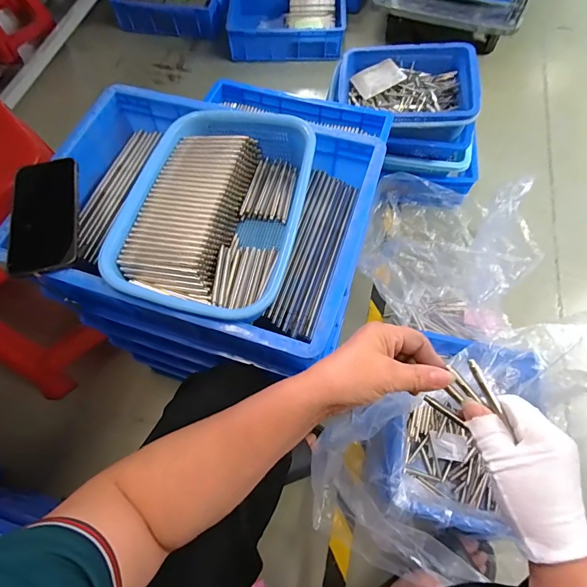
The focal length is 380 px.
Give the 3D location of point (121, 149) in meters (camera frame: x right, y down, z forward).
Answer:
(-0.262, -0.218, 0.568)

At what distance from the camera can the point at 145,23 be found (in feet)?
4.746

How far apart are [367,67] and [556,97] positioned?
0.721 meters

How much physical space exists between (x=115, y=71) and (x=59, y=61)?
19.1 cm

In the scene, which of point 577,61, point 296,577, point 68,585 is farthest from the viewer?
point 577,61

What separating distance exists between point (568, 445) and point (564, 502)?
0.132 feet

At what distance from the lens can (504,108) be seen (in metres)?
1.260

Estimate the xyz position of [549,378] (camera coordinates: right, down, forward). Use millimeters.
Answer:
(412, 139, 626)

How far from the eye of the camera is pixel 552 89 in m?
1.274

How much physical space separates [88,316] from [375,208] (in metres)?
0.707

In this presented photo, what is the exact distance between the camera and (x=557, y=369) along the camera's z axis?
61.7 centimetres

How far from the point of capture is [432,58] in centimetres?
94.1

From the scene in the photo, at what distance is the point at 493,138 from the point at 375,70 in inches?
19.09

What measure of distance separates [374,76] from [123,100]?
2.117 feet

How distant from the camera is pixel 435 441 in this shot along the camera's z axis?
30.97 inches

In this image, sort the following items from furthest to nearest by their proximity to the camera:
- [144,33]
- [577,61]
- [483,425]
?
[144,33], [577,61], [483,425]

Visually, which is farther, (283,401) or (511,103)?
(511,103)

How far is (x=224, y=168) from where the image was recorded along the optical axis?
1.615ft

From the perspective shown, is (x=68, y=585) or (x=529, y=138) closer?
(x=68, y=585)

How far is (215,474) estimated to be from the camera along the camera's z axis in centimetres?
31.2

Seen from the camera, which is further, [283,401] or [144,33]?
[144,33]

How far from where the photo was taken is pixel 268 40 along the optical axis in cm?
133.0

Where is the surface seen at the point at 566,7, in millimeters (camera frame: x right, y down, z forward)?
(1039, -1089, 1518)
